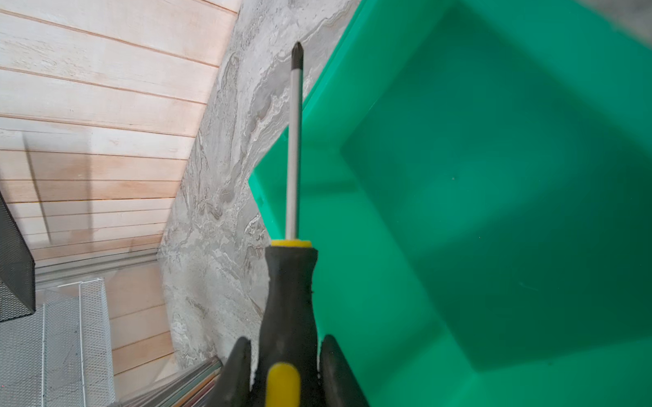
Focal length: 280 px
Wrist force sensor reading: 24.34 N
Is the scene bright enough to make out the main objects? Yes, the scene is well lit and the main objects are easy to make out.
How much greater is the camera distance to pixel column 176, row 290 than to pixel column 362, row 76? 0.454 m
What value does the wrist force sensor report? 24.34 N
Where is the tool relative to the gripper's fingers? The screwdriver's handle is between the two dark gripper fingers.
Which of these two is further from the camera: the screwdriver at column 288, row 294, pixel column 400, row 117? Pixel column 400, row 117
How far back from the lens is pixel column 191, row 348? 0.551 m
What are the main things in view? A black and yellow screwdriver, black gripper fingers, a green plastic bin, a grey patterned surface, wooden planks and some metal mesh items are in view.
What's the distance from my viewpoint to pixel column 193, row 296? 0.513 m
